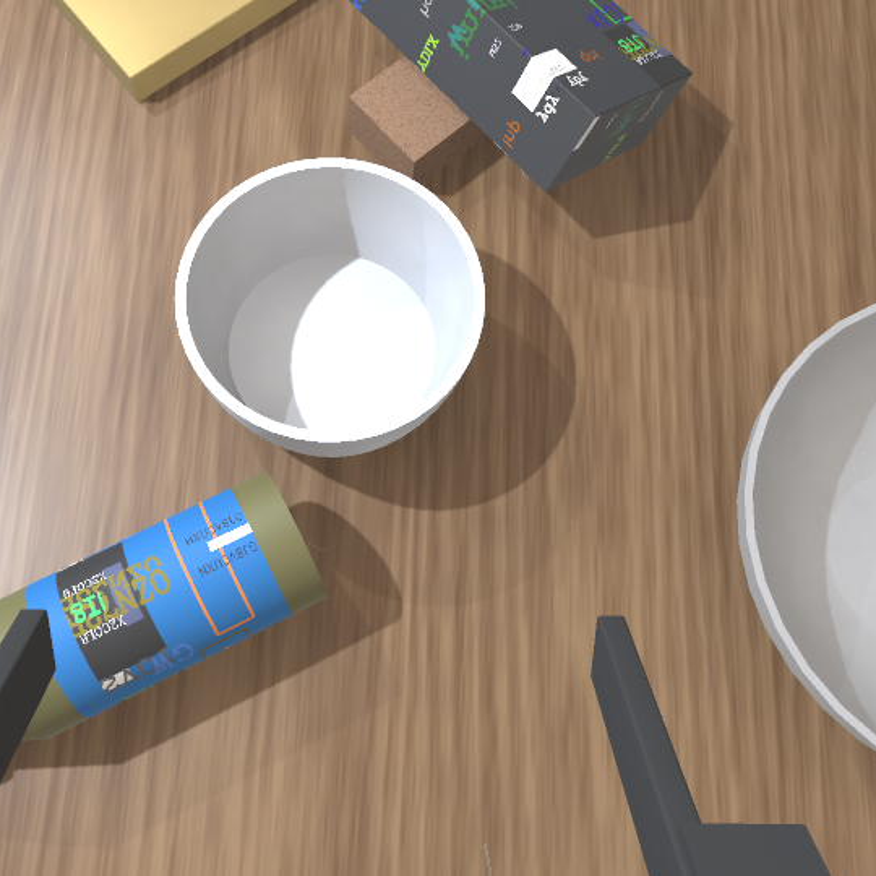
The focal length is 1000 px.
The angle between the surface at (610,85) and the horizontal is 26 degrees.
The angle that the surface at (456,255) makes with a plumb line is 6 degrees.
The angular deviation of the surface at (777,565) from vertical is 52 degrees.
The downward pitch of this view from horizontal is 72 degrees.
